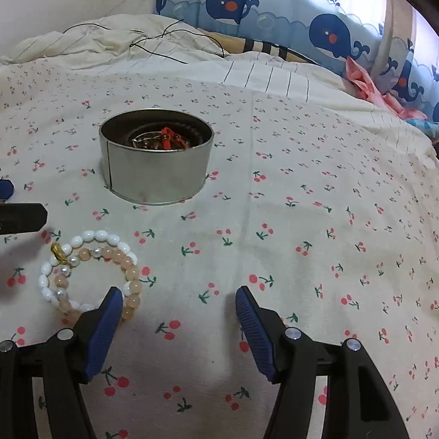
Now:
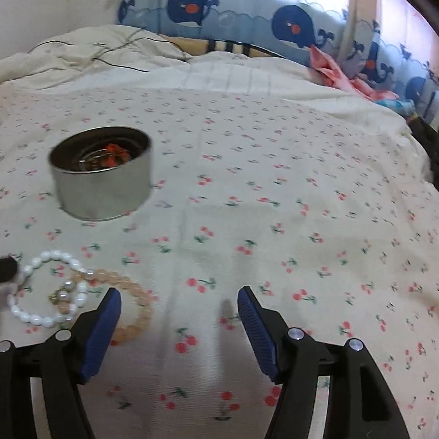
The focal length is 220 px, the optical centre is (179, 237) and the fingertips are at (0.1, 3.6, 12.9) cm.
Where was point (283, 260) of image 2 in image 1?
[333, 265]
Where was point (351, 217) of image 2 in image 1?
[388, 231]
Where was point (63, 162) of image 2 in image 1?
[116, 137]
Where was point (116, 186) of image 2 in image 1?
[174, 170]
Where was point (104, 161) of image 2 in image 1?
[158, 143]
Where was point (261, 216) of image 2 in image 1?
[316, 220]
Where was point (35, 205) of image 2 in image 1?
[76, 180]
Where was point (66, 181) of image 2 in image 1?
[119, 157]
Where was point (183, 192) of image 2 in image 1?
[239, 186]
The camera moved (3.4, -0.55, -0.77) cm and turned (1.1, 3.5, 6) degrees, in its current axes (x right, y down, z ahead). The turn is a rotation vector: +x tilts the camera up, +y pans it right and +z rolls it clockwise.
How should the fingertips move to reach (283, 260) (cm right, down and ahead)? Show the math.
Same point in image 1: (333, 265)
Lens distortion: too large to triangulate
Estimated depth ≈ 15.5 cm
Right of the camera ≈ 8.0 cm
Down from the camera ≈ 1.8 cm
Offset = (right, down, depth) − fingertips = (8.0, 1.8, 15.5) − (0.1, 3.6, 12.9) = (7.9, -1.8, 2.6) cm
Would the fingertips close on that exact spot? no
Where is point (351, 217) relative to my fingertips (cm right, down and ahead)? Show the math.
Same point in image 1: (388, 231)
Lens distortion: too large to triangulate
Estimated depth ≈ 17.1 cm
Right of the camera ≈ 17.4 cm
Down from the camera ≈ -2.0 cm
Offset = (right, down, depth) − fingertips = (17.4, -2.0, 17.1) − (0.1, 3.6, 12.9) = (17.3, -5.6, 4.2) cm
Would the fingertips close on that exact spot? no
